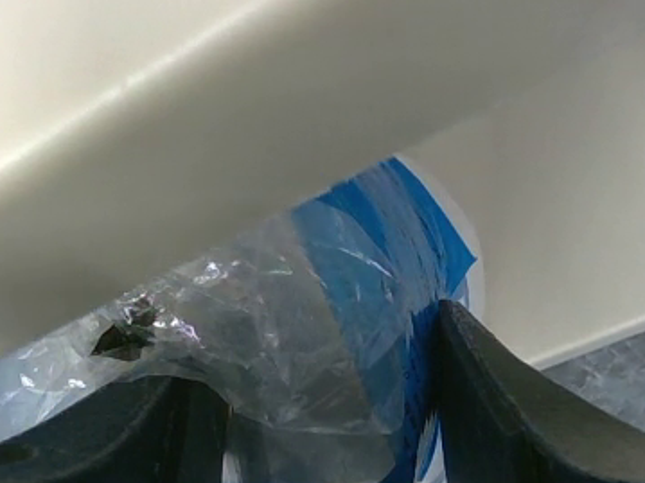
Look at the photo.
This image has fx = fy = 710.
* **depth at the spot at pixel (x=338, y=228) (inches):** 4.6
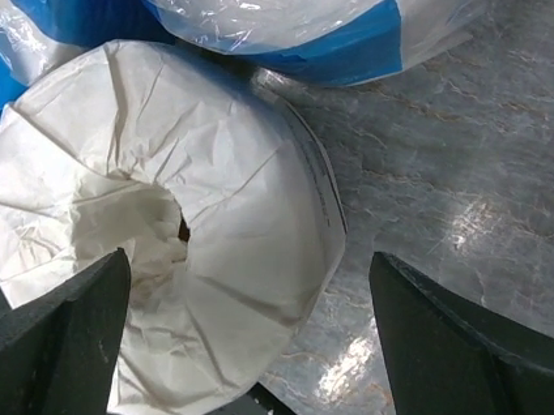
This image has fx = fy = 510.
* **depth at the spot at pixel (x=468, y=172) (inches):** 8.9
